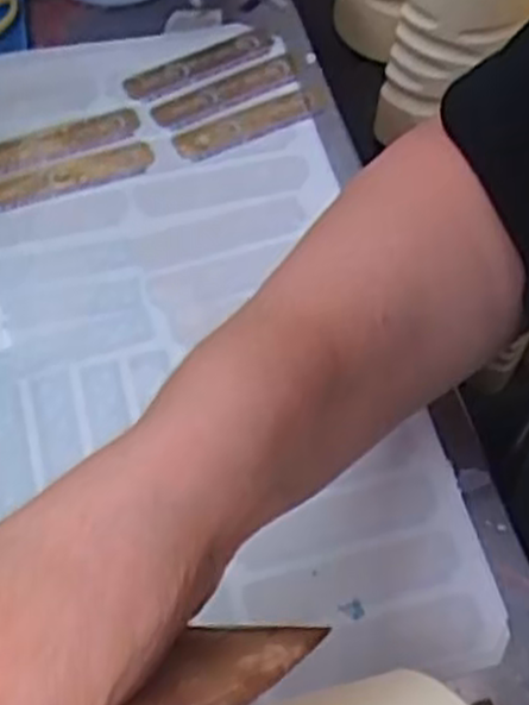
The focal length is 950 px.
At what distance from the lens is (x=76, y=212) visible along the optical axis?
517mm

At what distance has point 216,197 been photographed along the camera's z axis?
526mm

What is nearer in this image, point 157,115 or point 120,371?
point 120,371

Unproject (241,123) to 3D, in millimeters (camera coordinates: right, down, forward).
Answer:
(-12, -128, 555)

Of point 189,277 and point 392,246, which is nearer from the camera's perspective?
point 392,246

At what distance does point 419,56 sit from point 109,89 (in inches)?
13.61

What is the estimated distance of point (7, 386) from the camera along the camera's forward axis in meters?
0.457

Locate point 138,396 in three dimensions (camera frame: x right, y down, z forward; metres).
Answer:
(-0.060, 0.022, 0.457)

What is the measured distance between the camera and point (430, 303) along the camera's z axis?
1.089 ft

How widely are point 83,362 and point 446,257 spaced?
20.3cm

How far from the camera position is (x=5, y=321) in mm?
475

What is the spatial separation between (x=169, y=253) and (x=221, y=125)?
0.097 m

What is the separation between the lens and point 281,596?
400 mm

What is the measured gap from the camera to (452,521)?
42.0cm

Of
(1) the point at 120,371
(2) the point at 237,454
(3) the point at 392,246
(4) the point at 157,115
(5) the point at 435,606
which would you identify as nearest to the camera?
(2) the point at 237,454

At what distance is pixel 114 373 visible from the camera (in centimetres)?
46.1

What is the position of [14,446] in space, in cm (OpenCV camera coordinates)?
(-11.7, 4.5, 44.3)

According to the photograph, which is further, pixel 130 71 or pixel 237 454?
pixel 130 71

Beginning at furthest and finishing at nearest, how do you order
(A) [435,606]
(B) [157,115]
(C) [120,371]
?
(B) [157,115] > (C) [120,371] > (A) [435,606]

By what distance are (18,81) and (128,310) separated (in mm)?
180

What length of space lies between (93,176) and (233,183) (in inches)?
2.99

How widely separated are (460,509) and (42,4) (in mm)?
396

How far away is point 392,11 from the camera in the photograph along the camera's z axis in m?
0.943
